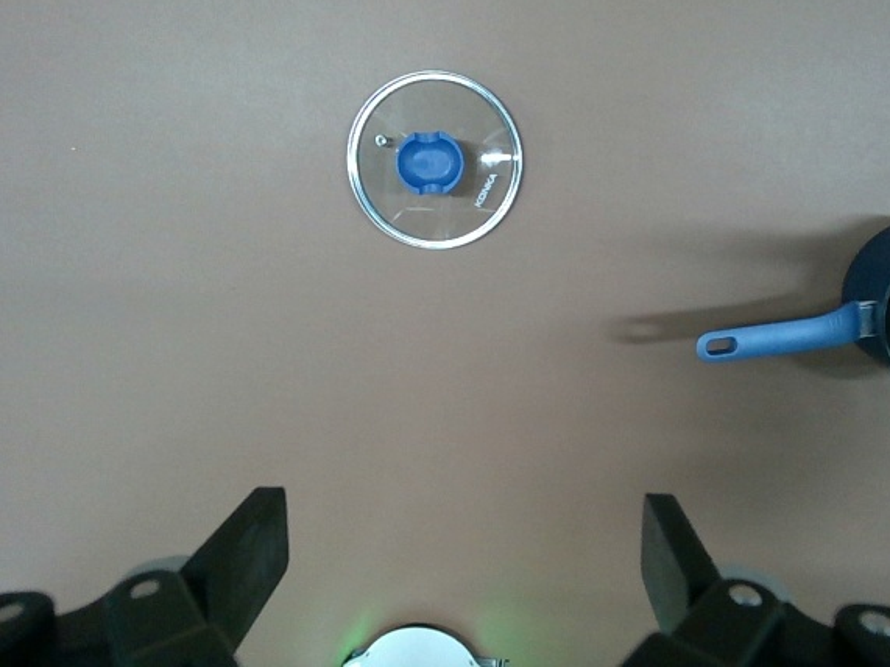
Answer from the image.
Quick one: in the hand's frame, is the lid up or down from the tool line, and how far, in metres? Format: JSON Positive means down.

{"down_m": -0.155}

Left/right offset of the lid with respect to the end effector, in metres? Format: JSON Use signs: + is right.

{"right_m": -0.052}

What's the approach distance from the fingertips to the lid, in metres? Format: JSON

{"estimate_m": 0.401}

